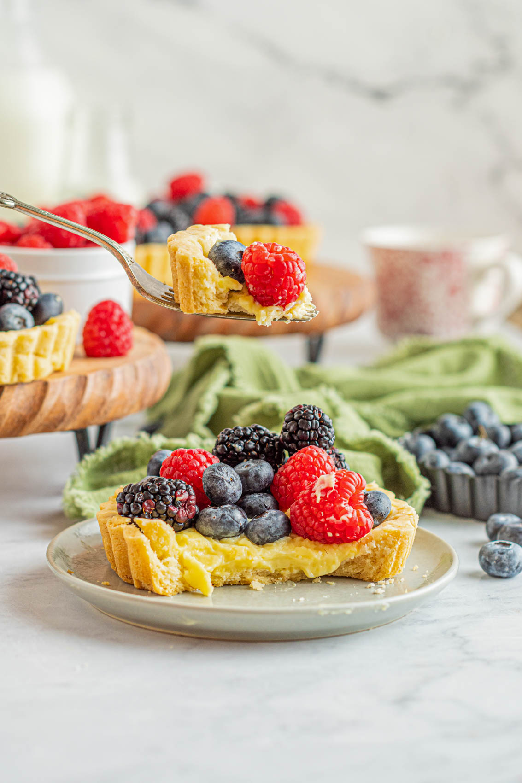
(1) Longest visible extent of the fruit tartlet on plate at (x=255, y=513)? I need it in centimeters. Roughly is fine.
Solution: approx. 12 centimeters
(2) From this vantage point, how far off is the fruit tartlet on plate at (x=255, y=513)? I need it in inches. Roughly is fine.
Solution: approx. 20 inches
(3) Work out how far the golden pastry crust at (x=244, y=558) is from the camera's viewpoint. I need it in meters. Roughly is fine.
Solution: approx. 0.50 meters
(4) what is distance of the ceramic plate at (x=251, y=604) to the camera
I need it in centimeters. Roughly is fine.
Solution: approx. 48 centimeters
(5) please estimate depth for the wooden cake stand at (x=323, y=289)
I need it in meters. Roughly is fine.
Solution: approx. 0.83 meters
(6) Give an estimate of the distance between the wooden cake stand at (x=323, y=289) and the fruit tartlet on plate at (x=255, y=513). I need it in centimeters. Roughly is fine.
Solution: approx. 34 centimeters
